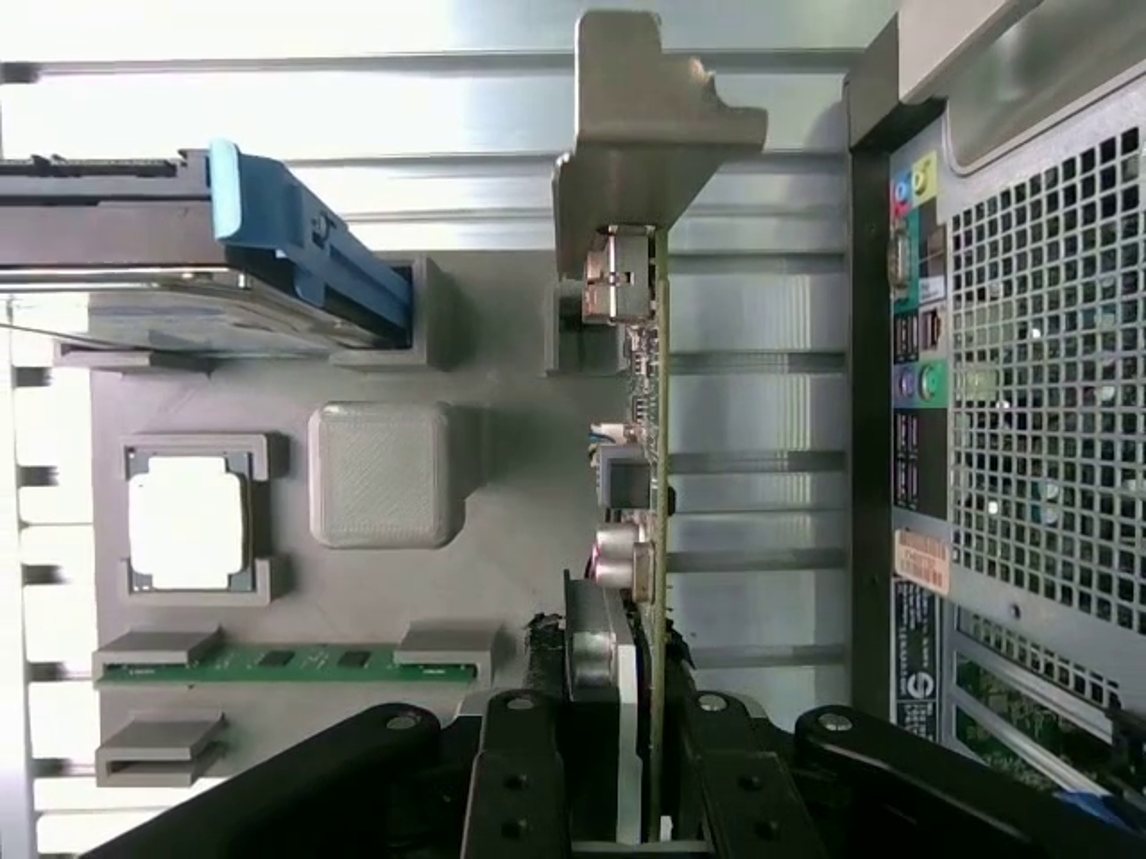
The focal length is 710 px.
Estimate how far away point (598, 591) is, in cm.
14.4
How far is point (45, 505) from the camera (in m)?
0.283
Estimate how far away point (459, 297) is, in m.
0.274
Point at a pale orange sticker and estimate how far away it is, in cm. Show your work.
Pixel: (921, 555)
Opposite edges: (923, 535), (923, 586)
Size in the image = 586 − 535 = 51 px
Real size ≈ 1.8 cm
Depth = focal length × real size ÷ size in the image = 710 × 1.8 ÷ 51 = 25.1 cm
